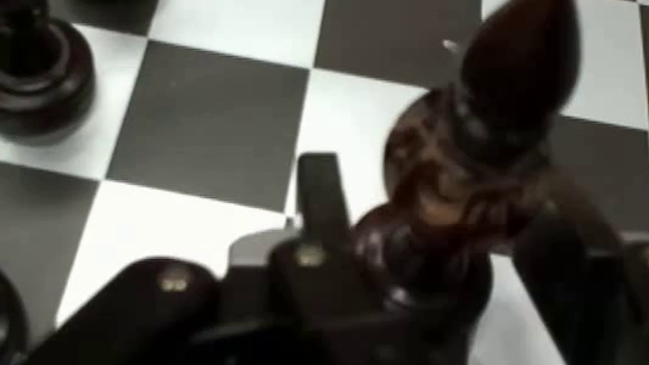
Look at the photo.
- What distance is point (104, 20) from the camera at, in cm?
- 21.6 centimetres or so.
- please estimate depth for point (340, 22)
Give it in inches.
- Roughly 8.9 inches from the viewpoint.
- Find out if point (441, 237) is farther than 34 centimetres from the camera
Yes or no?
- No.
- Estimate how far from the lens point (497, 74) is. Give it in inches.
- Around 4.7 inches.
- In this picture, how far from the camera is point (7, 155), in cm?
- Point (7, 155) sits about 19.5 centimetres away.
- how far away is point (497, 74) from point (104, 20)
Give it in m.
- ~0.128 metres
